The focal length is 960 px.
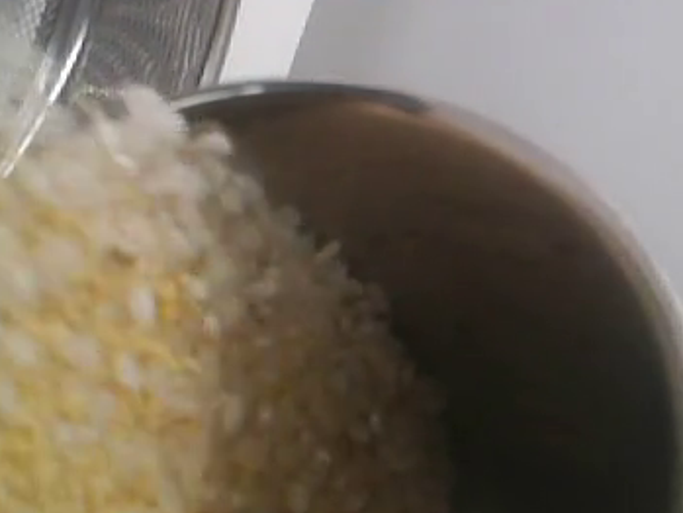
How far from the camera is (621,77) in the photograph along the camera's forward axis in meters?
0.835

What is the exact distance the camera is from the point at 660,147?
0.827 metres

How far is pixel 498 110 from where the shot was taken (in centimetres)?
86.0

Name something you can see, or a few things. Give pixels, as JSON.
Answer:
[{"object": "grains", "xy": [134, 392]}, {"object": "steel cup", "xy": [543, 333]}]

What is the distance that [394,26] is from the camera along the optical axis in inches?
34.72

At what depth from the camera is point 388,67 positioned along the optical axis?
883 millimetres

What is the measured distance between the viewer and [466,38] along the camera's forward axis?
34.10 inches

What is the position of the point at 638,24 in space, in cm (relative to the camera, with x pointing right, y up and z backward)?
(25.9, 20.2, -83.1)

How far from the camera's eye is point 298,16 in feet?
1.395

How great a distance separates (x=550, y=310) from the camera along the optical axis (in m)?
0.097

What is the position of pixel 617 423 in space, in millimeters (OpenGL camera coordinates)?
(25, -15, -92)
